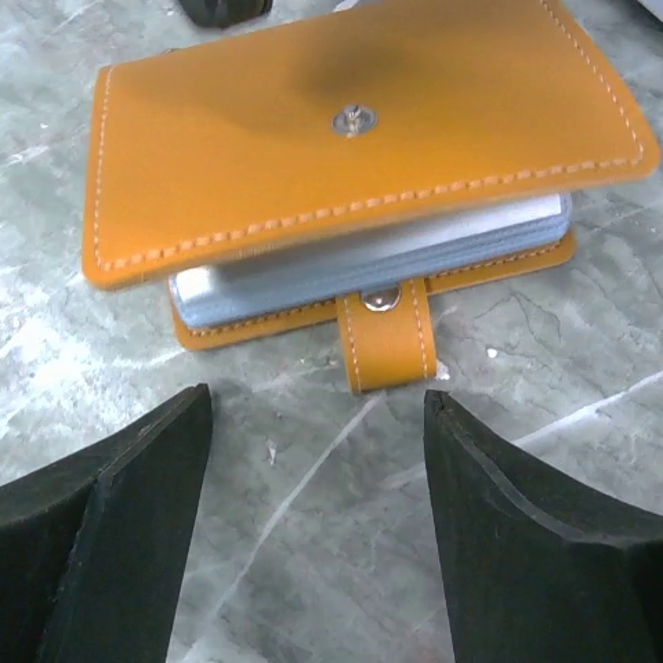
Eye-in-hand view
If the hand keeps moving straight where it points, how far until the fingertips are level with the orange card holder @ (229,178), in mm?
8
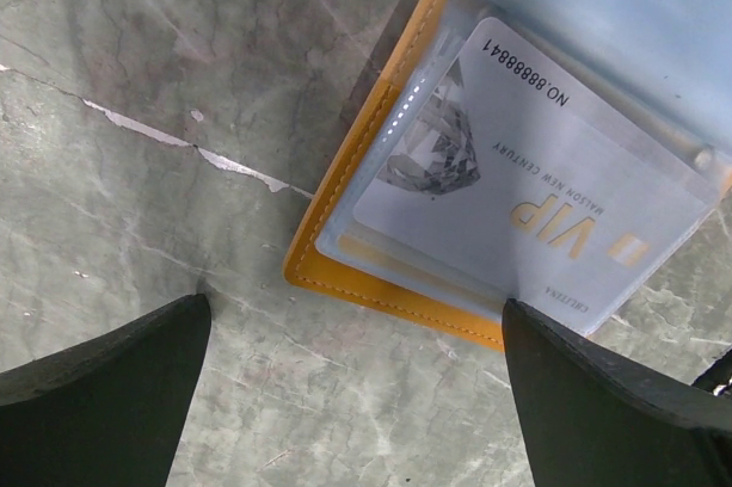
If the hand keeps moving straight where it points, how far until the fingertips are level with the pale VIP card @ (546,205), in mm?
11
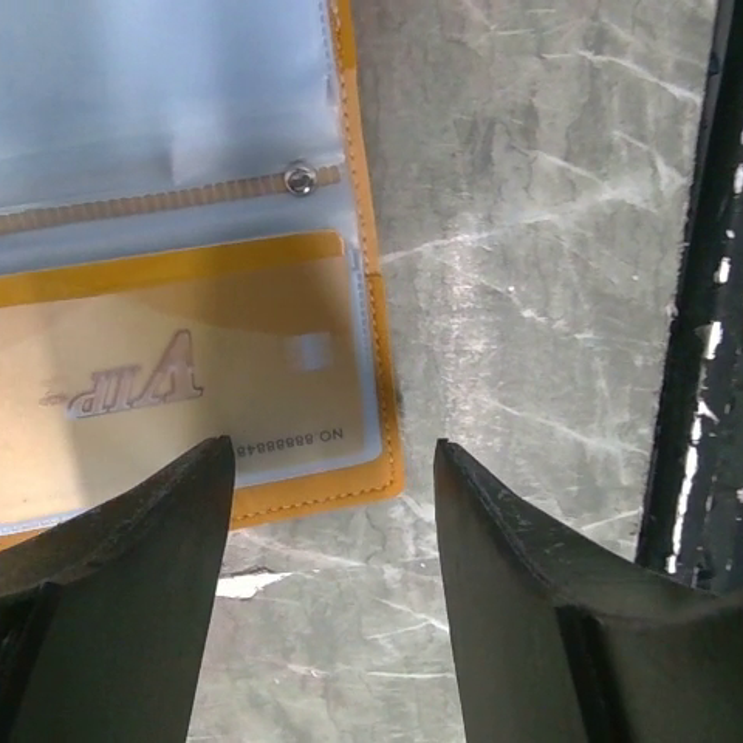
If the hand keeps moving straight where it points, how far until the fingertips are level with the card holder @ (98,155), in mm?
34
